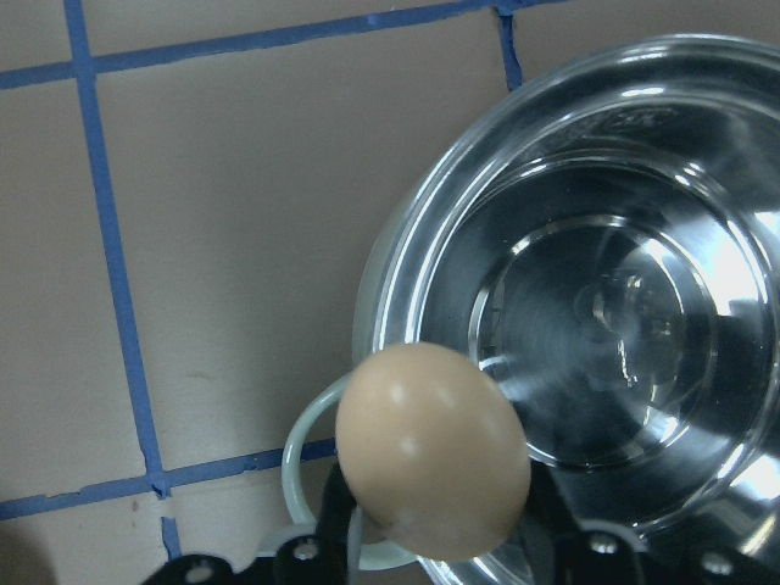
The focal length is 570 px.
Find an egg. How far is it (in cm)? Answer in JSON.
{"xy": [434, 462], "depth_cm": 13.3}
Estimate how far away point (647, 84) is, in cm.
21.6
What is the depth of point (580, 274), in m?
0.30
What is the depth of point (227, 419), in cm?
32.6
